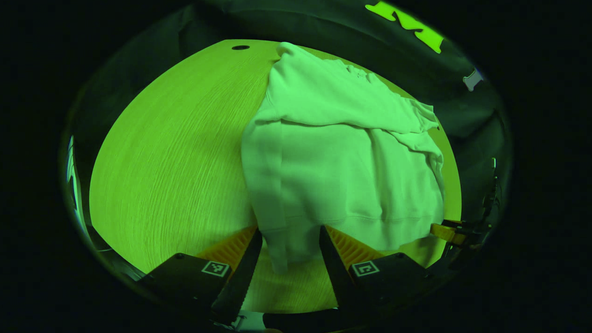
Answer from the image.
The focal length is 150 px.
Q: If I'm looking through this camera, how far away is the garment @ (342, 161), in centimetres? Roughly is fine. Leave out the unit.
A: 17
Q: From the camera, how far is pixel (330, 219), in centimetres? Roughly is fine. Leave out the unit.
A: 14
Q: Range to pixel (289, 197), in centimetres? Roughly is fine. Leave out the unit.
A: 15
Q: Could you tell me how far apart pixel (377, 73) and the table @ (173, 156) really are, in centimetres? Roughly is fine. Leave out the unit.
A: 69
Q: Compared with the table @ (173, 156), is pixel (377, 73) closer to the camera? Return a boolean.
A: False
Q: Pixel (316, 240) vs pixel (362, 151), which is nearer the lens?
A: pixel (316, 240)
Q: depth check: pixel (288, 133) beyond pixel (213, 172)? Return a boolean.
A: True
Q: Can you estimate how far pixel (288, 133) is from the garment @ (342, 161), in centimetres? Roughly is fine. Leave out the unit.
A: 7
